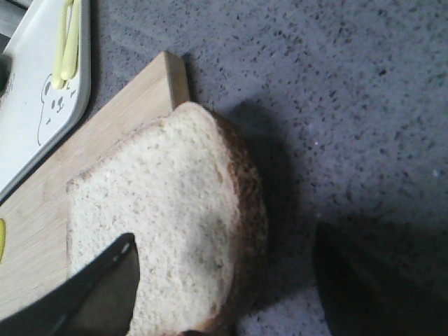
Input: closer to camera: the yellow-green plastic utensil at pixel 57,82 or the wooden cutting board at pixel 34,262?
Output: Looking at the yellow-green plastic utensil at pixel 57,82 and the wooden cutting board at pixel 34,262, what sits nearer the lens is the wooden cutting board.
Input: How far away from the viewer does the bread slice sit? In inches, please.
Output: The z-distance from the camera to the bread slice is 5.9 inches.
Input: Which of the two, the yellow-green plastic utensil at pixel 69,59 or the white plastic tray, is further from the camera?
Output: Given the yellow-green plastic utensil at pixel 69,59 and the white plastic tray, the farther one from the lens is the white plastic tray.
